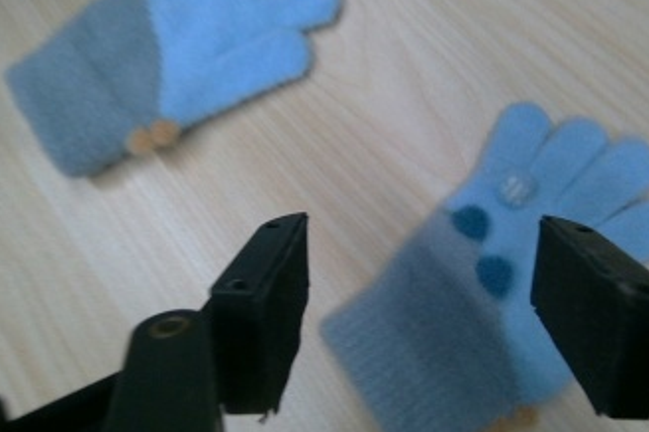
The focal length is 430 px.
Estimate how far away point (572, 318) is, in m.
0.082
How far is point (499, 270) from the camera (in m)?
0.141
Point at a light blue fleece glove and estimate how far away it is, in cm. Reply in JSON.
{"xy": [440, 341], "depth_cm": 13.7}
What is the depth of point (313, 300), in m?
0.157
